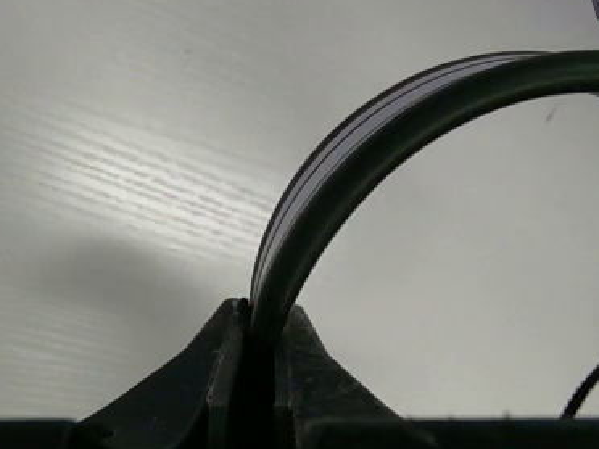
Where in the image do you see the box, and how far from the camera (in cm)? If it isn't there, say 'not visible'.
not visible
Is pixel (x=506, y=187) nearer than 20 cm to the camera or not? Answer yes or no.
No.
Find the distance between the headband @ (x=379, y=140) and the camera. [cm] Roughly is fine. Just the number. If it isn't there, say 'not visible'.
12
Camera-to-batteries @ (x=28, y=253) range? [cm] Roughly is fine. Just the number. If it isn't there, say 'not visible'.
not visible
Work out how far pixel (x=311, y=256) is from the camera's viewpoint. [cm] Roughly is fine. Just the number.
12
